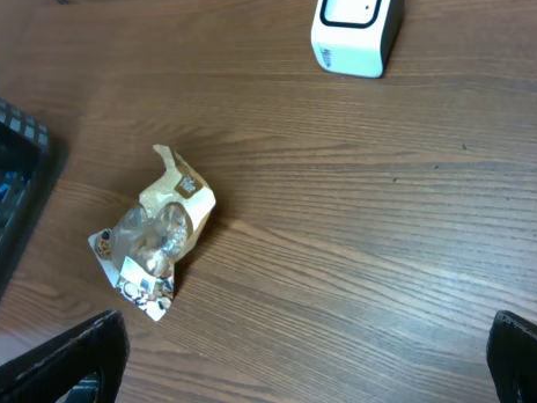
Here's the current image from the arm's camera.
Which way should the end effector shift to line up with the white barcode scanner, left or right? right
Along the approach vector, what's the offset from the TCP to the white barcode scanner, in cm? Number only. 39.5
Looking at the image, how far left or right of the fingertips is the packet, in cm? Number only. Positive means right. -20.9
Range to the packet, in cm? Number only. 46.9
Give the vertical distance between the gripper's pointing direction and the white barcode scanner in the hand-mounted camera view. (Unit: cm) Number only. Positive means down. -8.0
